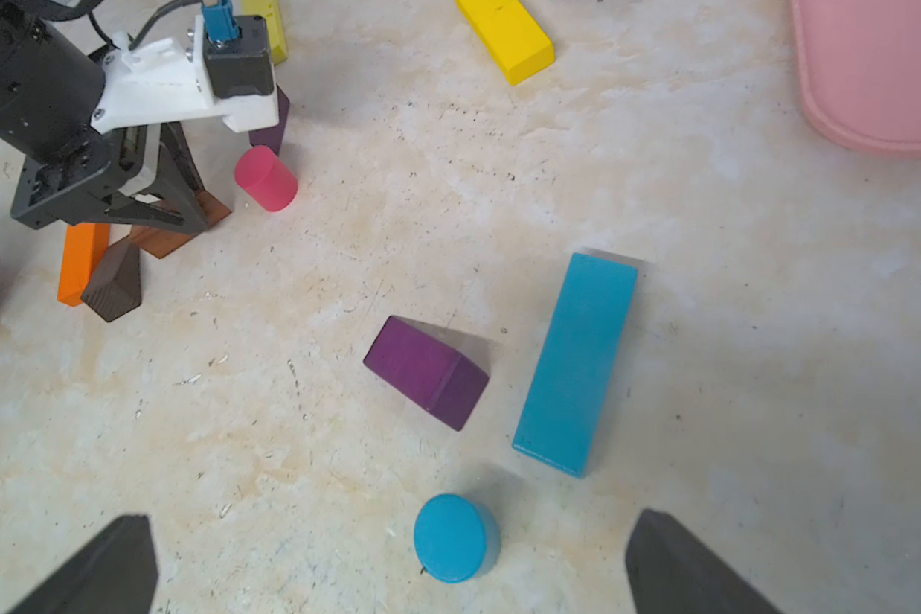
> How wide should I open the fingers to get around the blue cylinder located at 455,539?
It's about 3.3 cm across.
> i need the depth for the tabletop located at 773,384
20.0 cm.
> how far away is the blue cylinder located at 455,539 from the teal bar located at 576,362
8.5 cm
